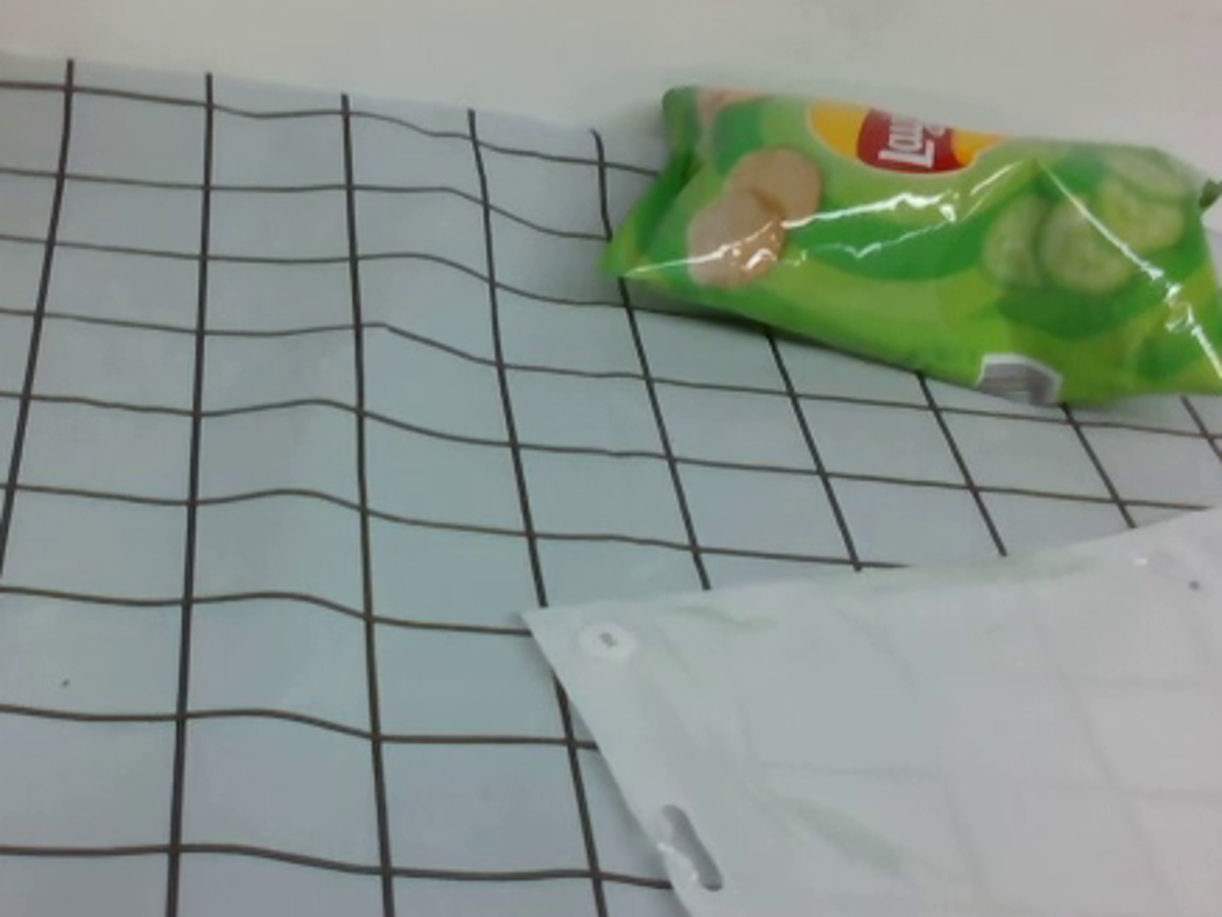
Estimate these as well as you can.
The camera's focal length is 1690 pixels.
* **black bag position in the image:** black bag not visible
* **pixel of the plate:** not in view
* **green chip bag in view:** 1
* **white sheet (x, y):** (971, 784)
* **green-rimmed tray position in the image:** no green-rimmed tray in this image
